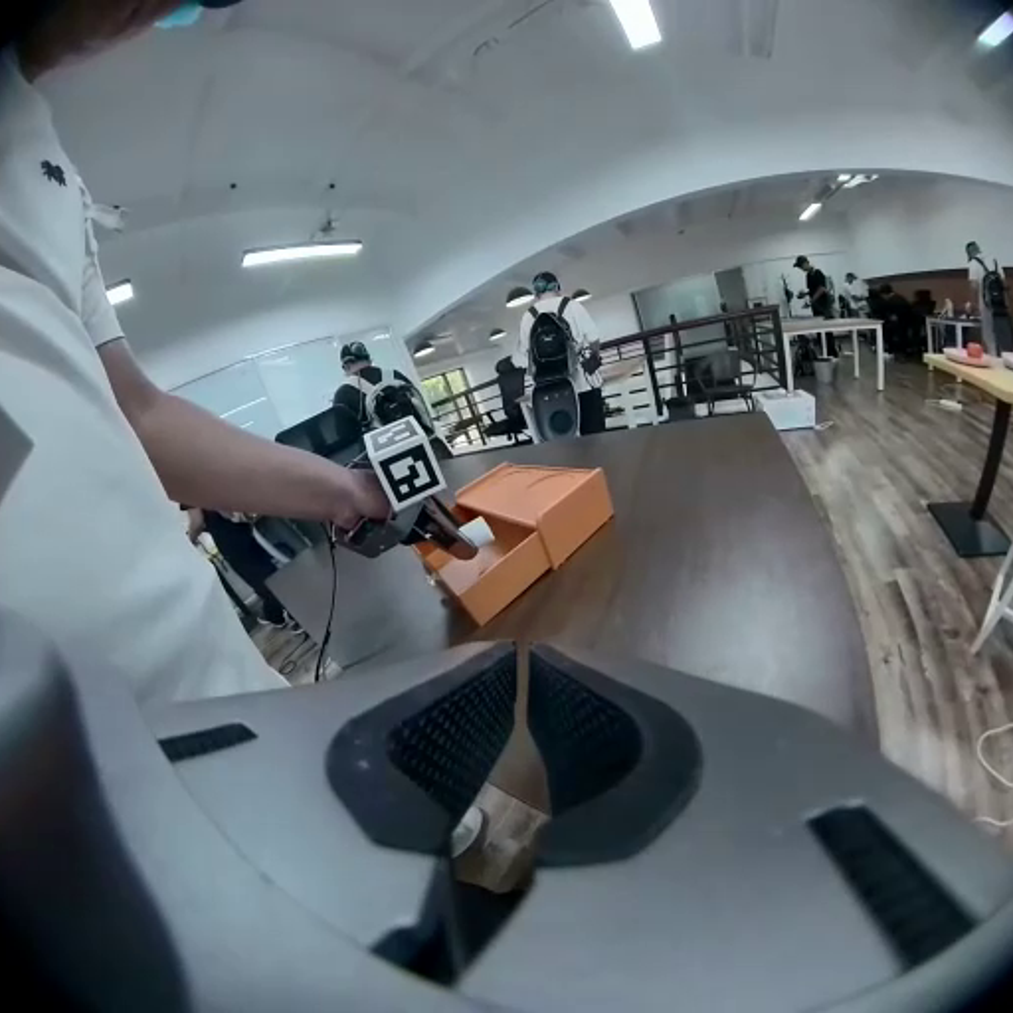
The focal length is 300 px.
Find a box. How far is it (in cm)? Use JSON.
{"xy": [541, 511], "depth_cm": 37.5}
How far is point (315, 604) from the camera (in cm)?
54.2
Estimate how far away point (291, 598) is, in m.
0.61
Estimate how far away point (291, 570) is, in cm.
78.8
